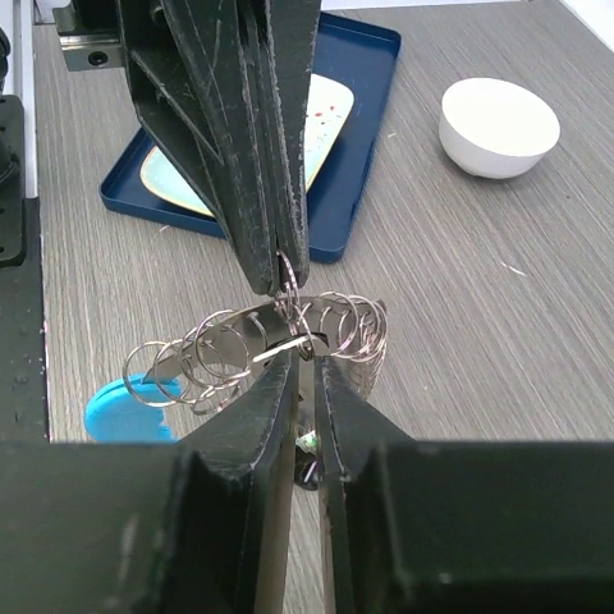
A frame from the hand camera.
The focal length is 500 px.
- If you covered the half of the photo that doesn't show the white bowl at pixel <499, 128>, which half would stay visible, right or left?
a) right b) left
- a
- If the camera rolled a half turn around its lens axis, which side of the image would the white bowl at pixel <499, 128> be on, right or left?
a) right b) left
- b
